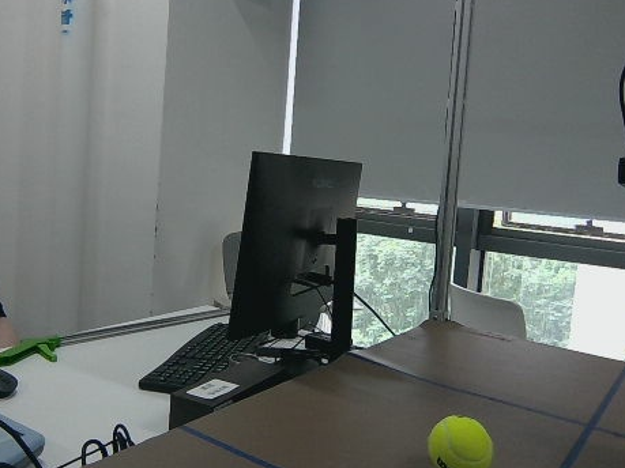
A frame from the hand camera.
how much further is the spot at column 79, row 263 than the spot at column 455, row 343 from the cam
In m, please. -> The distance from the camera to the spot at column 79, row 263 exceeds that to the spot at column 455, row 343 by 1.30 m.
How do the spot at column 49, row 75 and the spot at column 425, row 418 compare, which is closer to the camera? -> Weighing the spot at column 49, row 75 against the spot at column 425, row 418 for camera distance, the nearer is the spot at column 425, row 418.
how far away is the spot at column 49, row 75 from the spot at column 326, row 196
In m, please. -> The straight-line distance between the spot at column 326, row 196 and the spot at column 49, row 75 is 1.75 m.
Is the spot at column 21, row 174 at less than 1 m from the camera? -> no
The spot at column 326, row 196 is how far from the camera, in m? -> Looking through the camera, the spot at column 326, row 196 is about 1.29 m away.
Give me the depth of the spot at column 177, row 158. In m, please. -> The camera is separated from the spot at column 177, row 158 by 2.43 m.
